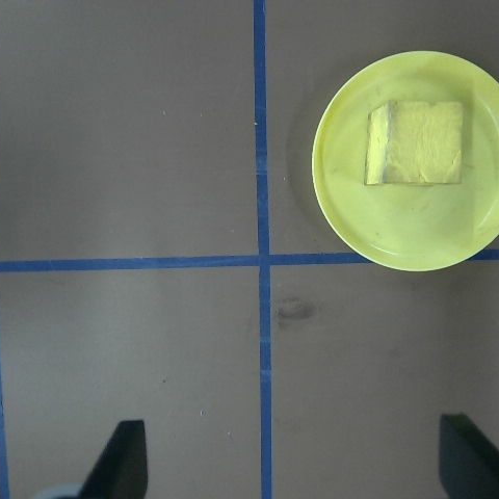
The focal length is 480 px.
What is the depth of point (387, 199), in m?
0.425
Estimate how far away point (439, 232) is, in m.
0.428
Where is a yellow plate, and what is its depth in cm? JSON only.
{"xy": [406, 228], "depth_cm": 42.7}
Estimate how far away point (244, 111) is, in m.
0.416
